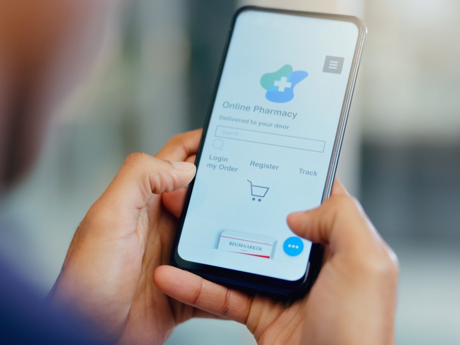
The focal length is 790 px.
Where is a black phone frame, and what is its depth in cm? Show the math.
Location: (316, 248)
Opposite edges: (245, 291), (318, 14)
Size in the image = √((318 − 245)² + (291 − 14)²) = 286 px
Actual size ≈ 15.0 cm
Depth = focal length × actual size / size in the image = 790 × 15.0 / 286 = 41.4 cm
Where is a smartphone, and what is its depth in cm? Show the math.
Location: (270, 148)
Opposite edges: (232, 286), (307, 12)
Size in the image = √((307 − 232)² + (286 − 12)²) = 284 px
Actual size ≈ 15.6 cm
Depth = focal length × actual size / size in the image = 790 × 15.6 / 284 = 43.4 cm
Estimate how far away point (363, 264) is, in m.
0.344
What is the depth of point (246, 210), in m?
0.428
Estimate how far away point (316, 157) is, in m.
0.426
